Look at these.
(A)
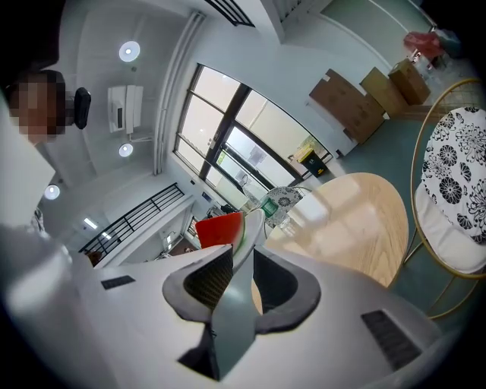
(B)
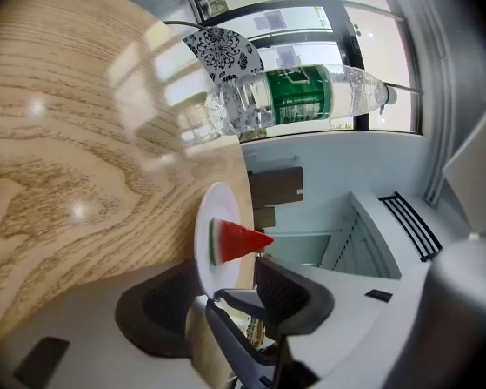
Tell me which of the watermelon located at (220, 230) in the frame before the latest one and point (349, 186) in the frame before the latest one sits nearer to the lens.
the watermelon located at (220, 230) in the frame before the latest one

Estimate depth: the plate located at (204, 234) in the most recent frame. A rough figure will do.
11 centimeters

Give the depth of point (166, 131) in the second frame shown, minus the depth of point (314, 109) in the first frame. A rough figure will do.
-151 centimeters

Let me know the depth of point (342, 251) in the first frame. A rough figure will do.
19 centimeters

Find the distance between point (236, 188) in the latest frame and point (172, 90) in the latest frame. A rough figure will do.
21 centimeters

